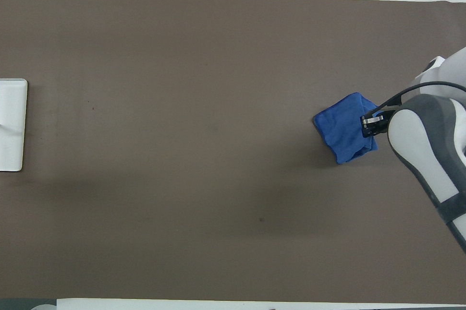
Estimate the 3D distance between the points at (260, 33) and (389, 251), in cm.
65.5
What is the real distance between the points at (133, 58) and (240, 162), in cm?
39.6
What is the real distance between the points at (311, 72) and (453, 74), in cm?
42.5
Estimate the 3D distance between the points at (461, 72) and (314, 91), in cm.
42.1
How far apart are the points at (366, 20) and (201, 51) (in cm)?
44.9
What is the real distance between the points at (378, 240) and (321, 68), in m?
0.467
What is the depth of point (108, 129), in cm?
85.3
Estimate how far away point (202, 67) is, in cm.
87.5
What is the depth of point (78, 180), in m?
0.842
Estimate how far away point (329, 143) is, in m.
0.852
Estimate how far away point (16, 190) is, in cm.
83.9
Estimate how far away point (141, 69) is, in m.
0.873
